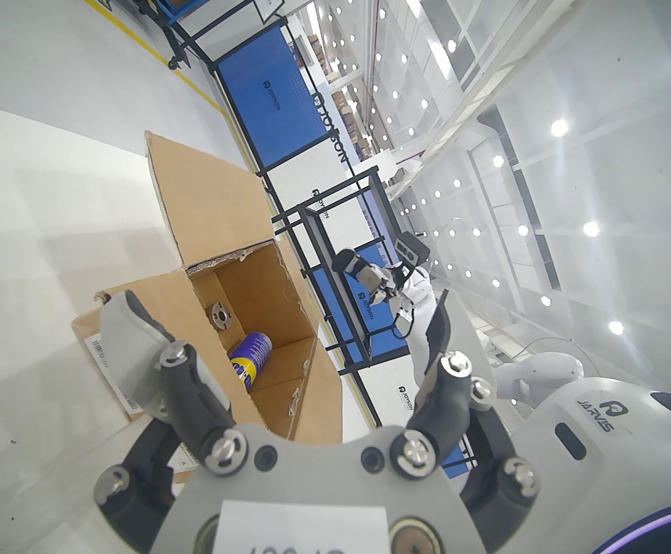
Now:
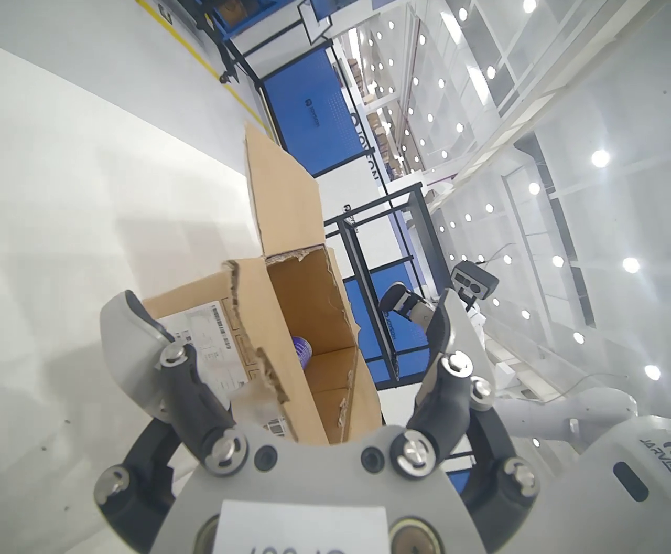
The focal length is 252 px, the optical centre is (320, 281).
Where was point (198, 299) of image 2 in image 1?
hidden
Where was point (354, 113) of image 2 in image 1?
[316, 94]
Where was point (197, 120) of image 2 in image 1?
[147, 111]
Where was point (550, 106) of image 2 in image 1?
[509, 78]
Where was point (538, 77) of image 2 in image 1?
[497, 49]
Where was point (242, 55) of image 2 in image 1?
[192, 38]
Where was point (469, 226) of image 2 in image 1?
[439, 202]
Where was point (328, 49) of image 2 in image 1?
[283, 28]
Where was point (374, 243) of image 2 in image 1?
[343, 227]
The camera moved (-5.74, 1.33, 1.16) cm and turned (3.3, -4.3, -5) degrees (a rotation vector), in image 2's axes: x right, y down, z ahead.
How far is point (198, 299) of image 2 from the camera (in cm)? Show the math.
Same point in image 1: hidden, so can't triangulate
Depth ≈ 24.2 cm
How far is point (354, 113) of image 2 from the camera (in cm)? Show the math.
Same point in image 1: (316, 94)
Lens distortion: small
With the camera's turn undone = (316, 94) rotated by (-3.3, 4.3, 5) degrees = (350, 116)
Shift in x = 350 - 354 = -4 px, too small to triangulate
Depth ≈ 310.3 cm
